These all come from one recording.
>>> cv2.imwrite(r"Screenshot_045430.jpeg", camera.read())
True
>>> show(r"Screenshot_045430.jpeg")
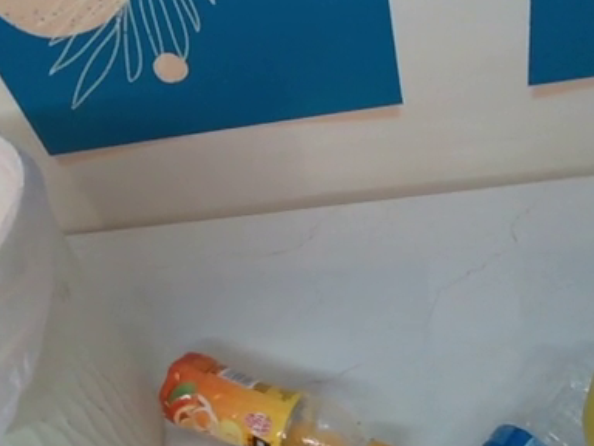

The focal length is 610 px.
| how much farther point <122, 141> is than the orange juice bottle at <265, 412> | 7.5 inches. |
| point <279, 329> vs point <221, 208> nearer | Point <279, 329>. |
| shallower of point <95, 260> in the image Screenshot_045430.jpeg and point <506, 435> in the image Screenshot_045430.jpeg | Point <506, 435> in the image Screenshot_045430.jpeg. |
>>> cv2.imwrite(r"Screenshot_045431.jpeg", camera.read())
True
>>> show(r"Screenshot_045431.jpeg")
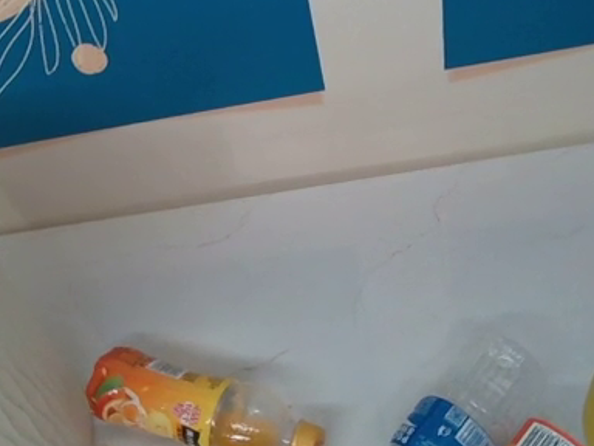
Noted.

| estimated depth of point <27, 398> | 17.1 inches. |
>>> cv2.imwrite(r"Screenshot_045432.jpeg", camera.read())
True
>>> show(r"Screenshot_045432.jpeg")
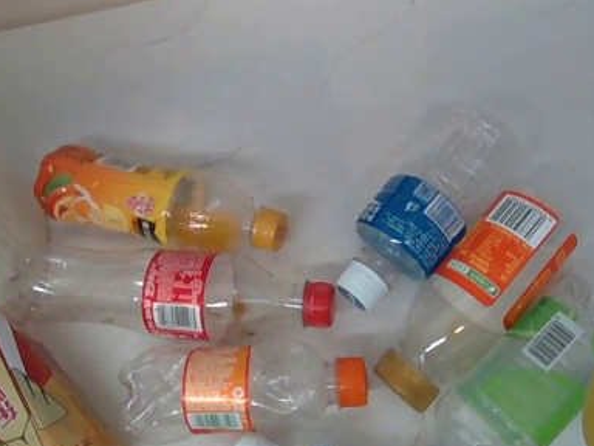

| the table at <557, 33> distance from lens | 20.7 inches. |
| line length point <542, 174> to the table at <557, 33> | 5.8 inches. |
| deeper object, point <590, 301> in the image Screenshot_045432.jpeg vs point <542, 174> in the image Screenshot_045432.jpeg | Point <542, 174> in the image Screenshot_045432.jpeg. |
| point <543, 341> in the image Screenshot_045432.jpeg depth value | 14.0 inches. |
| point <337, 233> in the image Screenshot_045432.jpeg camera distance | 18.7 inches. |
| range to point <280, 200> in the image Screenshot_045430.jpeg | 29.3 inches. |
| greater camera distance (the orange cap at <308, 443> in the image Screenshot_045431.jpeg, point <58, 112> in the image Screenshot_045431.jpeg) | Point <58, 112> in the image Screenshot_045431.jpeg. |
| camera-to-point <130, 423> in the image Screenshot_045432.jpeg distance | 15.4 inches. |
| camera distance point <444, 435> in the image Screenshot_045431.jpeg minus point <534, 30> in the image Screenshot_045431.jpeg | -6.0 inches. |
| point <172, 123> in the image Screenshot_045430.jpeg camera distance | 26.2 inches. |
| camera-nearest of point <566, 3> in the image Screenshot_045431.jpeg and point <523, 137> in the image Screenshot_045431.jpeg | Point <566, 3> in the image Screenshot_045431.jpeg. |
